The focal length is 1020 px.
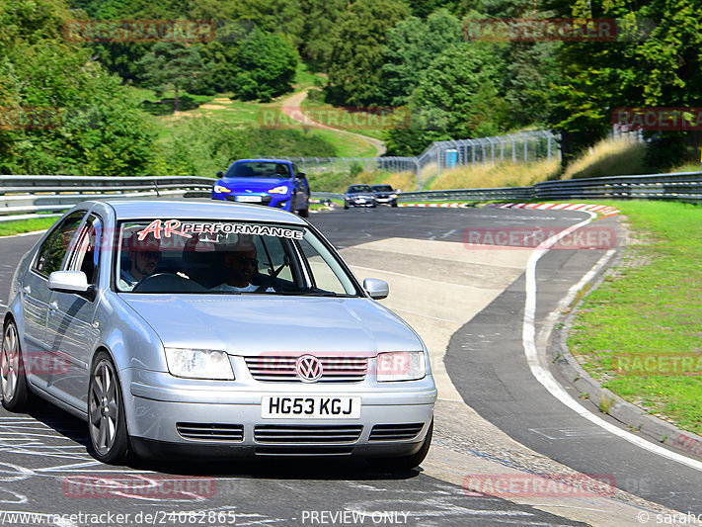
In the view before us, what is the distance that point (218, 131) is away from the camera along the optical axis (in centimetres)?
6666

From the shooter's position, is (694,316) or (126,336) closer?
(126,336)

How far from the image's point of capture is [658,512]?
6636 mm

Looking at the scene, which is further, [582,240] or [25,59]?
[25,59]

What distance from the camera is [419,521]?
5194 millimetres

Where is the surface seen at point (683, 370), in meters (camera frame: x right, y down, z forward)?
(3.81, 1.22, 11.66)

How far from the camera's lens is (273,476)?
6029 mm

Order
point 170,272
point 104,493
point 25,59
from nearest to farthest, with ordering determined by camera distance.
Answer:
point 104,493
point 170,272
point 25,59

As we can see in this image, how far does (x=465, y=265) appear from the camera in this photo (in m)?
20.3

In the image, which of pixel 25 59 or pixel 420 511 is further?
pixel 25 59

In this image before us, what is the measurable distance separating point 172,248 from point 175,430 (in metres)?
1.83

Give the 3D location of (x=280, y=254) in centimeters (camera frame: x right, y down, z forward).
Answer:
(-53, -7, 774)

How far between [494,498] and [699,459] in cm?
346

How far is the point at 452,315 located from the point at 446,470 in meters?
9.02

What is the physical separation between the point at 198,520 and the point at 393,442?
4.81ft

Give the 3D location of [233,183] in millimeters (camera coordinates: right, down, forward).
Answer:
(-3073, -2092, 26670)

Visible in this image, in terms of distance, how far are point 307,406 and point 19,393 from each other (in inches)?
113

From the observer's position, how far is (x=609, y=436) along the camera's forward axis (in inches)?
368

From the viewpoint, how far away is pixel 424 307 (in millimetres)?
16292

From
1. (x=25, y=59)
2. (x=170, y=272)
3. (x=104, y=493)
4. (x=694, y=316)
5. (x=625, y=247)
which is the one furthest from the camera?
(x=25, y=59)

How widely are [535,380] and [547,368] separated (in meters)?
0.73

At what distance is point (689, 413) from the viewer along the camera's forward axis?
9.81 m

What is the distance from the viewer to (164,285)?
6.66 meters
